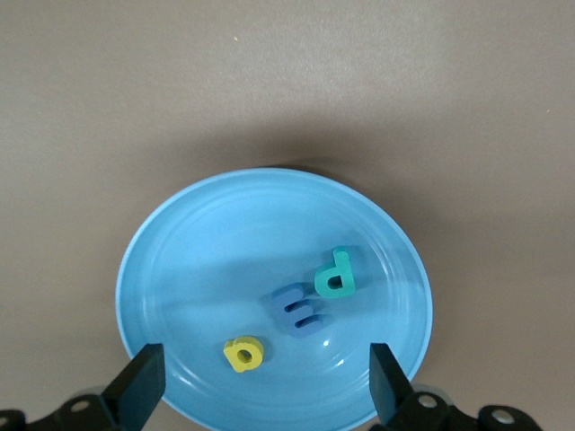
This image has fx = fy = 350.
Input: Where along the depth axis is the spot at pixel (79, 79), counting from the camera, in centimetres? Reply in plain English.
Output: The distance from the camera to the spot at pixel (79, 79) is 20.1 centimetres.
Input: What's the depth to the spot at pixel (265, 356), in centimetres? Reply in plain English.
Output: The distance from the camera to the spot at pixel (265, 356) is 24.5 centimetres.
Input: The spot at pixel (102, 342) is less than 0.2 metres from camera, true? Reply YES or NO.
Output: NO
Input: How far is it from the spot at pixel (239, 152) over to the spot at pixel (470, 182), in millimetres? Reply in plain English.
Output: The distance from the spot at pixel (239, 152) to the spot at pixel (470, 182) is 140 millimetres.
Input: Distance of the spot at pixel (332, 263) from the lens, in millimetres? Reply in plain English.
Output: The spot at pixel (332, 263) sits 220 millimetres from the camera.
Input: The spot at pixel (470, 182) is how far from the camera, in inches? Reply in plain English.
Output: The z-distance from the camera to the spot at pixel (470, 182) is 8.2 inches.
